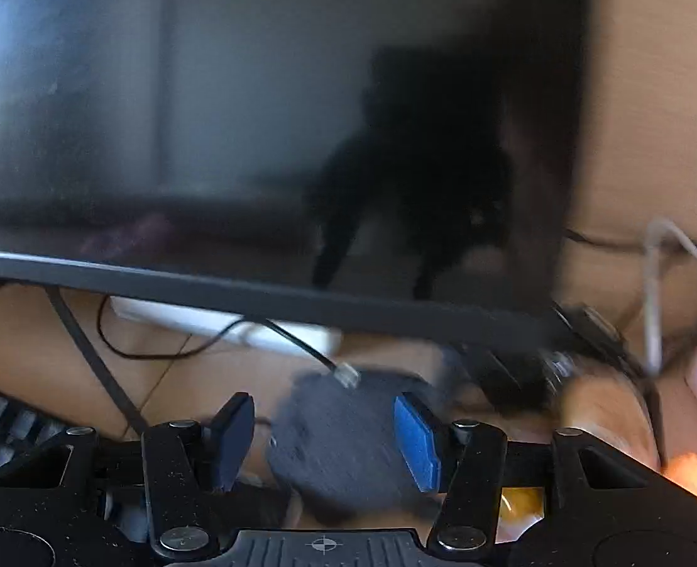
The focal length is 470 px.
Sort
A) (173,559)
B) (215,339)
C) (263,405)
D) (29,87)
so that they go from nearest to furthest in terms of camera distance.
(173,559) < (29,87) < (263,405) < (215,339)

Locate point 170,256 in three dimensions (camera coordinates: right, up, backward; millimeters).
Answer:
(-82, 13, -206)

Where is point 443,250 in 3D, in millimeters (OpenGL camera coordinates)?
(38, 13, -184)

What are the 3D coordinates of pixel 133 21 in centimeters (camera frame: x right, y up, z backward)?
(-8.8, 11.0, -15.9)

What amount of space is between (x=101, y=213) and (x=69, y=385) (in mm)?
131

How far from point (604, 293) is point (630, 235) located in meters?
0.051

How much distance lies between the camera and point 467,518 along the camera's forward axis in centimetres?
6.5

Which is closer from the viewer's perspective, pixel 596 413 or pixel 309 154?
pixel 309 154

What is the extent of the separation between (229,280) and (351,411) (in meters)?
0.079

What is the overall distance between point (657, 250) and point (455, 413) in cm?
20.0

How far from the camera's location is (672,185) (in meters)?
0.274

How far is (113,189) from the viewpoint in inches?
7.72

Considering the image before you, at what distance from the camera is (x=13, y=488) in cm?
6.0

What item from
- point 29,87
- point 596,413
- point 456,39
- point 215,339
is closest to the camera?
point 456,39

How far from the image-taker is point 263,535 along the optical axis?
0.200ft

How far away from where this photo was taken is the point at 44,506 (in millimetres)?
58

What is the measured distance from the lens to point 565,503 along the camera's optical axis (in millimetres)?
66

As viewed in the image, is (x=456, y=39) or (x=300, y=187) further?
(x=300, y=187)

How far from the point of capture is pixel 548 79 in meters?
0.149

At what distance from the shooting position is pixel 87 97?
0.581 ft

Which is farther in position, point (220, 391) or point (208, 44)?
point (220, 391)

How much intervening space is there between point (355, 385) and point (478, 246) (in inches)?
3.03

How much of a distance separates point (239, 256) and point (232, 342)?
129mm
